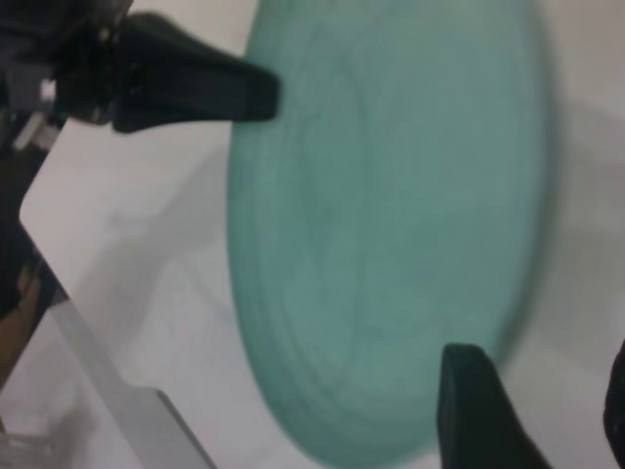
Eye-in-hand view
(1) More than 0.1 meters between the camera and the surface at [565, 388]? Return JSON.
Solution: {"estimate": true}
(2) Determine the distance from the surface at [103, 237] to the surface at [84, 284]. [metres] Roughly is fine. Return JSON.
Solution: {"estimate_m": 0.05}
(3) Find the distance between the surface at [238, 336] and the surface at [565, 388]. [metres] Roughly is fine. Return JSON.
Solution: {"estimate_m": 0.24}
(4) Can you tell if the surface at [103, 237] is more than 1 meter away from the camera? Return JSON.
Solution: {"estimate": false}
(5) How far away does the surface at [84, 284] sit from the point where this was shot in metres? Roughly is fine. Return JSON.
Solution: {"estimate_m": 0.62}
(6) Range to the surface at [567, 359] in metres? Roughly is fine. Return JSON.
Solution: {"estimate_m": 0.29}
